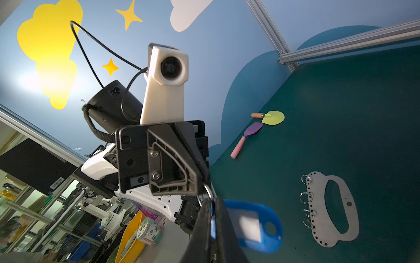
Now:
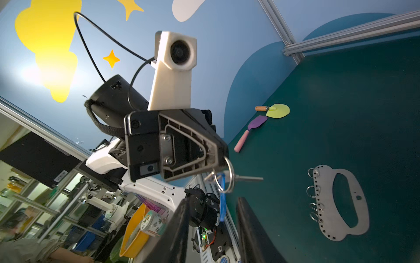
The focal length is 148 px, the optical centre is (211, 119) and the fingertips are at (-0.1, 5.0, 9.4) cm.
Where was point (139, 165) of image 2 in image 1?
[129, 177]
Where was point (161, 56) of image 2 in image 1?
[152, 72]
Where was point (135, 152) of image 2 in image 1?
[125, 165]
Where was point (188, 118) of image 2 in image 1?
[175, 137]
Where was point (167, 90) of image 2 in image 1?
[159, 103]
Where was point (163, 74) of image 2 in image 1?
[154, 89]
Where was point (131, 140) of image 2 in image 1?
[121, 154]
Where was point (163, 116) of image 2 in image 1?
[151, 133]
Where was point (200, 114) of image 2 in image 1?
[190, 129]
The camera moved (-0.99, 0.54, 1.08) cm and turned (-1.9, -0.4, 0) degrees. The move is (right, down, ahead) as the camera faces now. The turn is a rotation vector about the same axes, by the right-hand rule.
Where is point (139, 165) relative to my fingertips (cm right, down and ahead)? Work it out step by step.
Same point in image 1: (129, 177)
Lens distortion: small
Without the rotation = (129, 177) rotated by (1.9, 0.4, 0) degrees = (131, 171)
Parallax in x = 131 - 139 = -8 px, too small to triangulate
Depth ≈ 14.0 cm
Right of the camera ≈ -6.9 cm
Down from the camera ≈ 4.1 cm
From the fingertips = (right, down, depth) - fingertips = (-6.9, 4.1, 14.0) - (-0.1, 5.0, 9.4) = (-6.8, -0.9, 4.6) cm
Is that point where the fingertips would close? no
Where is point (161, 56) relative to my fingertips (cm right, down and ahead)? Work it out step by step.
Same point in image 1: (152, 72)
Lens distortion: small, but non-square pixels can throw off triangulation
Depth ≈ 13.8 cm
Right of the camera ≈ -4.7 cm
Down from the camera ≈ -5.5 cm
From the fingertips = (right, down, depth) - fingertips = (-4.7, -5.5, 13.8) - (-0.1, 5.0, 9.4) = (-4.6, -10.5, 4.4) cm
Is that point where the fingertips would close? no
